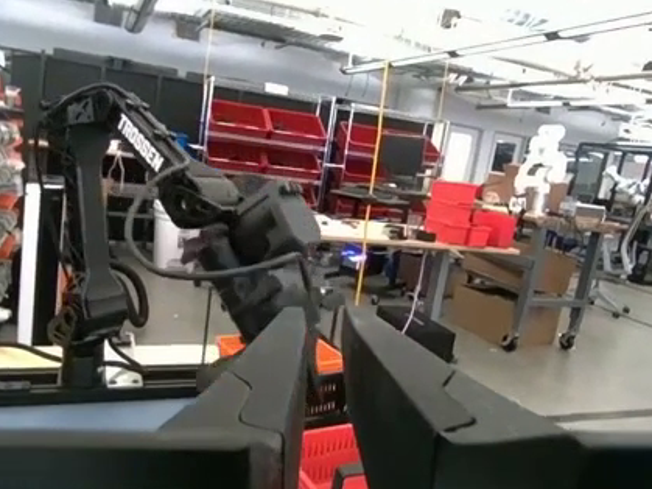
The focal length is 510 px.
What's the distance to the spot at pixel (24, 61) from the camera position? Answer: 338 centimetres
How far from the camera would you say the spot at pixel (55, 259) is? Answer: 206 centimetres
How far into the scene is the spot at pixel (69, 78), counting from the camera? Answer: 343 centimetres
